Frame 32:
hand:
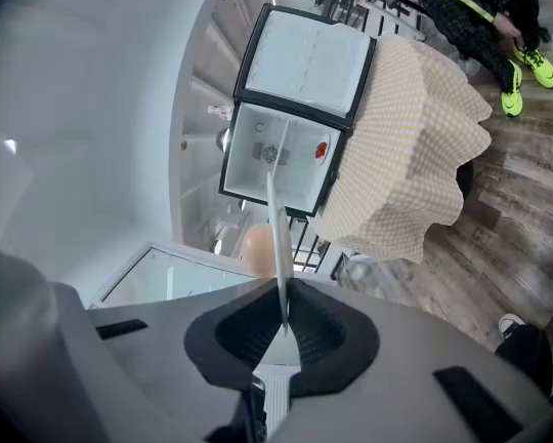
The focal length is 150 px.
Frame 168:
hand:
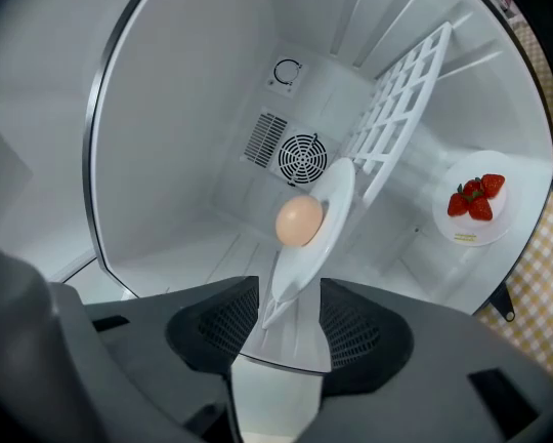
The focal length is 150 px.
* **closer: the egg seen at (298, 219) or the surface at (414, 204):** The egg seen at (298, 219)
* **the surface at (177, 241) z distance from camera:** 21.0 cm
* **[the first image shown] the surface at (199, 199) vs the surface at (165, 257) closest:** The surface at (165, 257)
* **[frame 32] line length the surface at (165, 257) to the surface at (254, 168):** 171.0 cm
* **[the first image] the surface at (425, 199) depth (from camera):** 27.0 cm
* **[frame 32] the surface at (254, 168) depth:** 81.8 cm
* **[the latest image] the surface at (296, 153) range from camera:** 23.5 cm
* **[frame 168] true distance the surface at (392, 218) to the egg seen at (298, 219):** 24.3 cm
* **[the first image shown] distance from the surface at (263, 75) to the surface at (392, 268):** 140.9 cm
